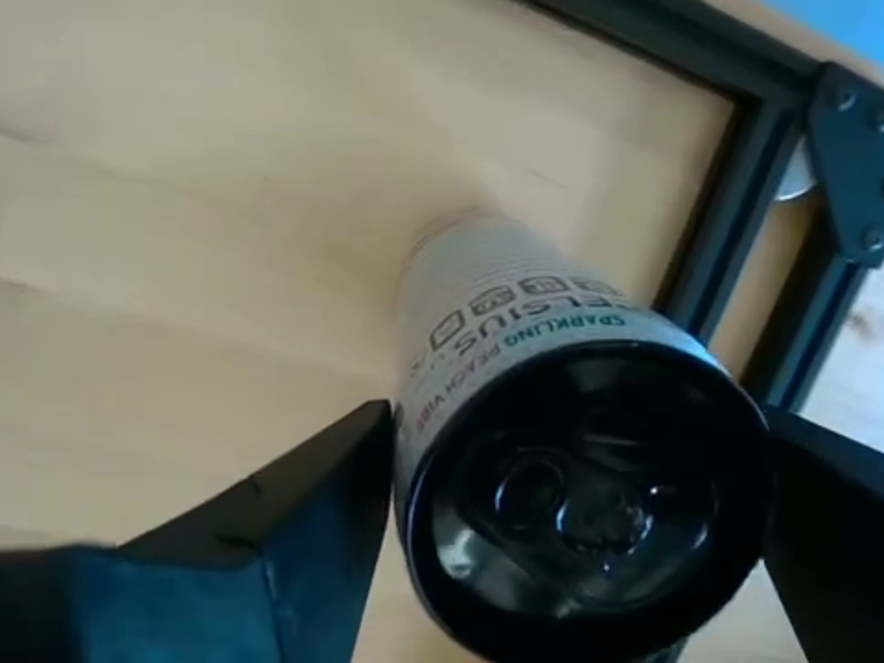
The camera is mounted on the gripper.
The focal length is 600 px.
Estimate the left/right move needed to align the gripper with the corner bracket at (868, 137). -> right: 12.3 cm
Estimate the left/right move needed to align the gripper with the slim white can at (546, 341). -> left: 0.4 cm
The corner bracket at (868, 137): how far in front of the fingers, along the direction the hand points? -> 13.0 cm
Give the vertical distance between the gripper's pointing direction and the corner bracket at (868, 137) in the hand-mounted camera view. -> up: 4.6 cm
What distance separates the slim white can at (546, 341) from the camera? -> 8.2 cm
